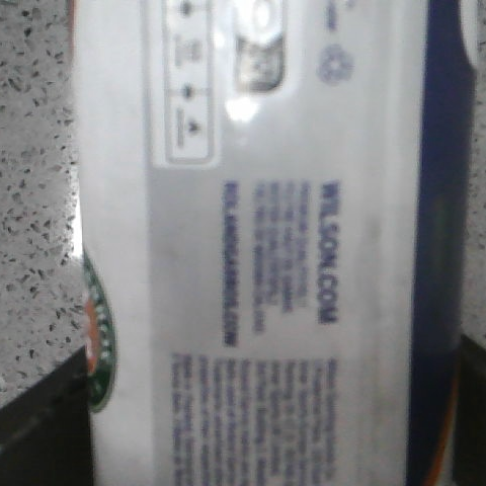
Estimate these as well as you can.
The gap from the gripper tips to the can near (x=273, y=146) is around 67 mm.
